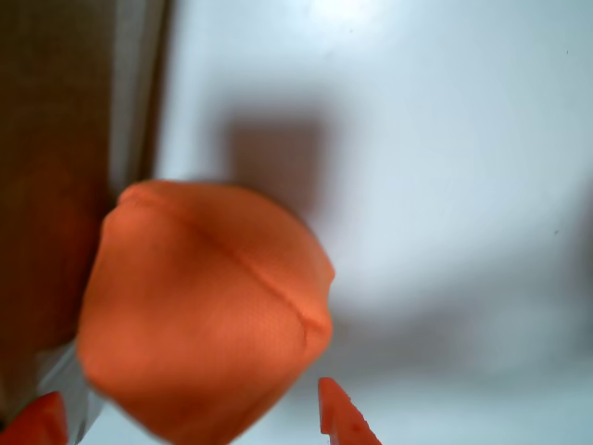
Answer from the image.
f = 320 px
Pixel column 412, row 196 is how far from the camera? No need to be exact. Maybe 0.10 m.
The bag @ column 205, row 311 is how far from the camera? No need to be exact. Maybe 0.07 m.
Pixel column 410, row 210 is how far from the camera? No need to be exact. Maybe 0.10 m.
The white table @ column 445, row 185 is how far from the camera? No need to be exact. Maybe 0.09 m.
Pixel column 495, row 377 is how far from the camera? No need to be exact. Maybe 0.13 m.
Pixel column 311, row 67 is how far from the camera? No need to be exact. Maybe 0.08 m.
